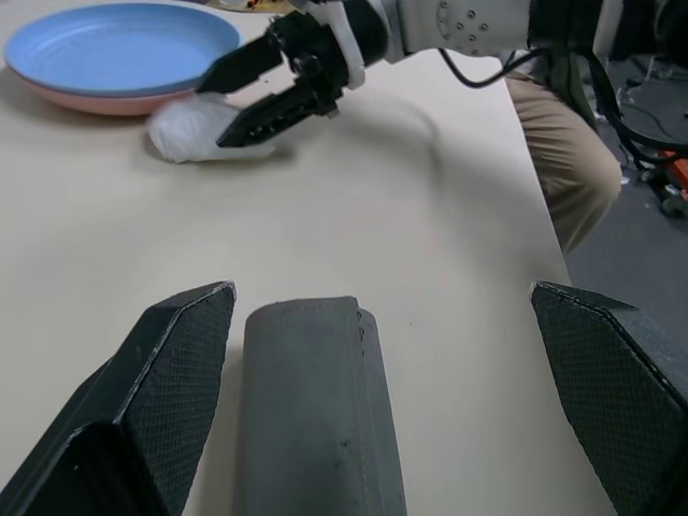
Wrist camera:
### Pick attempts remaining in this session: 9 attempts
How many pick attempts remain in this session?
There are 9 attempts remaining in this session.

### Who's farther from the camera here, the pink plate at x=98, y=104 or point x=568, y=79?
point x=568, y=79

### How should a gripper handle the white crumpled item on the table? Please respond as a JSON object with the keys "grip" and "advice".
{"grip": "gentle", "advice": "Close the jaws slowly around the middle of the item and lift it straight up, as it appears light and easily deformed."}

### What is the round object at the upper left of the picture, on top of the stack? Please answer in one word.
Plate

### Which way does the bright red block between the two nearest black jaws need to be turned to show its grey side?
The block is grey, not red.

